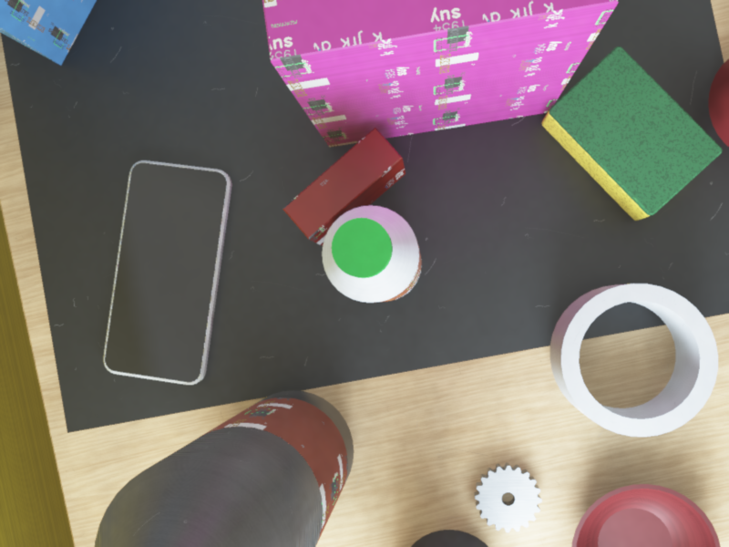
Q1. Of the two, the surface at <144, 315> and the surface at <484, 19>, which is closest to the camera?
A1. The surface at <484, 19>, it seems.

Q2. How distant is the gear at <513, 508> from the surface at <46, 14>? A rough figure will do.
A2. About 19 in, straight-line.

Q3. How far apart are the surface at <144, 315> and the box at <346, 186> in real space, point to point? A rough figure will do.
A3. Somewhere around 7 in.

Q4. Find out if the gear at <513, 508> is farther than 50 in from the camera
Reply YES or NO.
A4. NO

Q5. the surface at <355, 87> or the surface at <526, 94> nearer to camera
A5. Looks like the surface at <355, 87>.

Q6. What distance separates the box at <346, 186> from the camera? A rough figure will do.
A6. Around 19 in.

